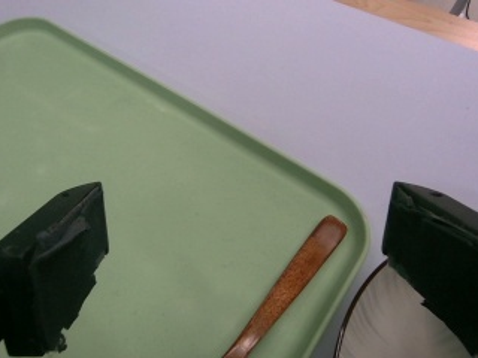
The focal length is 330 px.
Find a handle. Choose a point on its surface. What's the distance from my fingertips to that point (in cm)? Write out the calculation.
Where the fingertips would meet: at (243, 203), depth ≈ 11.2 cm
Handle: at (289, 287), depth ≈ 17.4 cm
Forward = object depth - fingertip depth = 17.4 - 11.2 = 6.2 cm
Right of the fingertips ≈ 3.0 cm
Down from the fingertips ≈ 5.0 cm
Total distance = √(forward² + right² + down²) = √(6.2² + 3.0² + 5.0²) = 8.5 cm
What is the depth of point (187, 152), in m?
0.23
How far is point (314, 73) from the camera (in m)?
0.29
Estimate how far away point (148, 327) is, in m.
0.17
